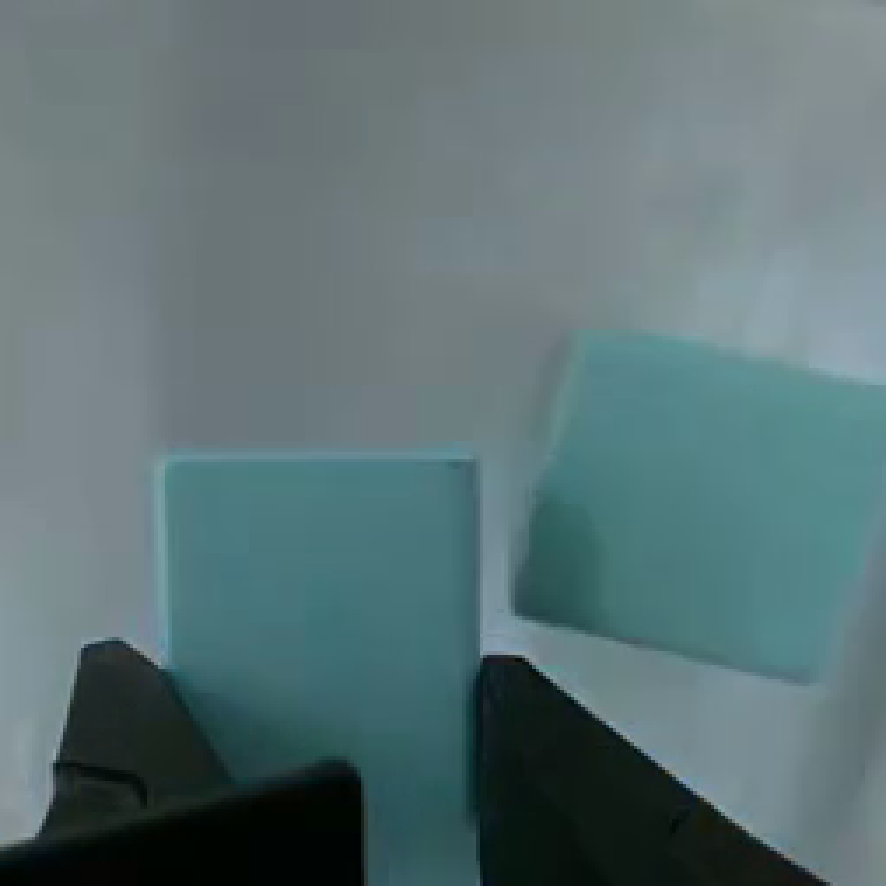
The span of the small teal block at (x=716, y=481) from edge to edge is 38 millimetres.
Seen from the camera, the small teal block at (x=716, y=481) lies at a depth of 130 millimetres.
